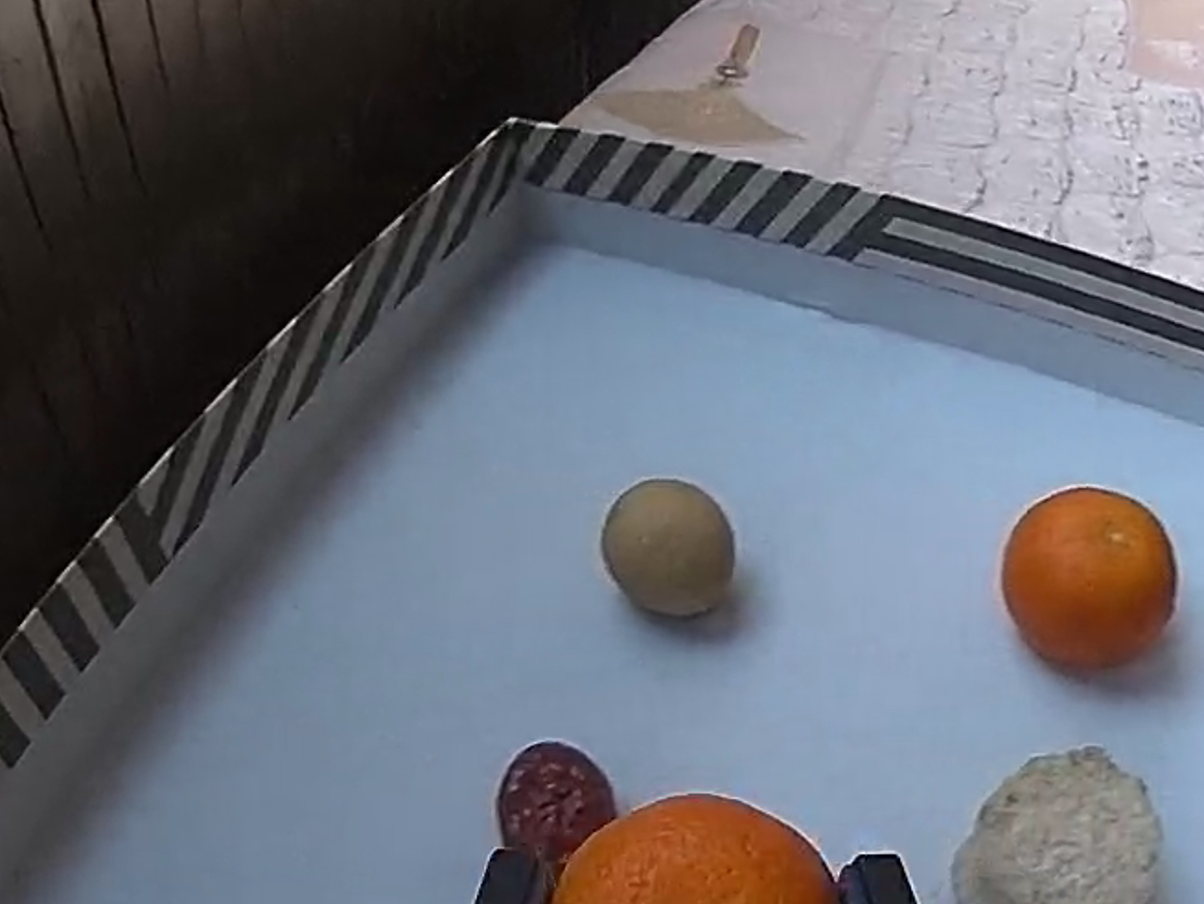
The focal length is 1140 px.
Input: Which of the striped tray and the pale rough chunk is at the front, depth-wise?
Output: The pale rough chunk
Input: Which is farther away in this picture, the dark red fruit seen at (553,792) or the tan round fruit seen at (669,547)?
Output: The tan round fruit
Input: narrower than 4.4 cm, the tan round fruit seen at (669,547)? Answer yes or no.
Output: Yes
